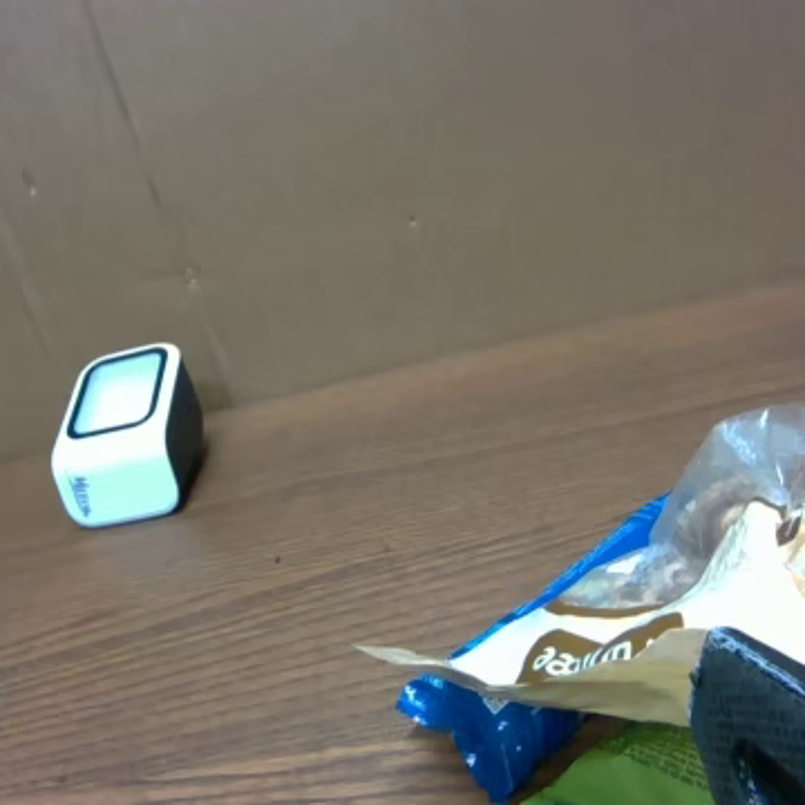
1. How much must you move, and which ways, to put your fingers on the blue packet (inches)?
2.3 right; 5.5 down; 4.3 forward
